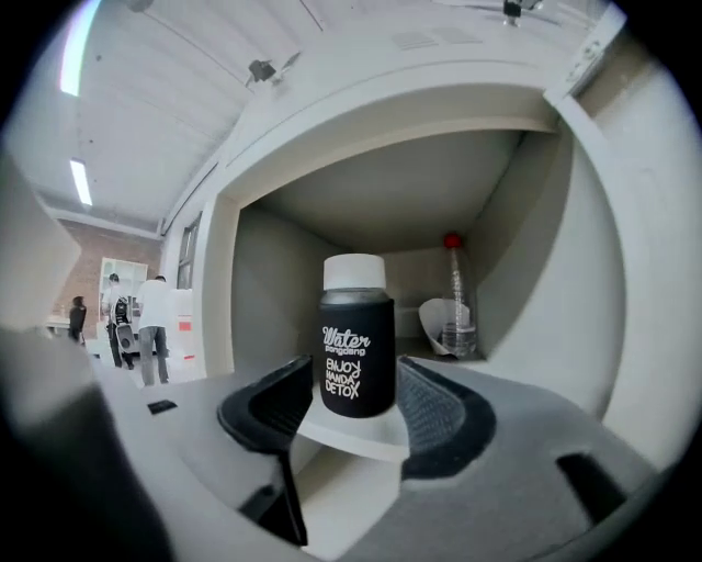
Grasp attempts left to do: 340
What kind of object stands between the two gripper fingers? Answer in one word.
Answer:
Bottle
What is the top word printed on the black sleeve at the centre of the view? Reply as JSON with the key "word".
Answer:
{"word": "Water"}
Give me the direct distance from the plastic bottle at (452,295) to the black cup at (357,352). (in centimeters) Round it.
Answer:
27 centimeters
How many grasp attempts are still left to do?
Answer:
340 grasp attempts
Could you tell me whether the black cup at (357,352) would fit into a gap 3 centimeters wide?
Answer:
nope
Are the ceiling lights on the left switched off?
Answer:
No, the ceiling lights are on.
What's the depth of the black cup at (357,352) in this frame in centimeters? Round it.
Answer:
13 centimeters
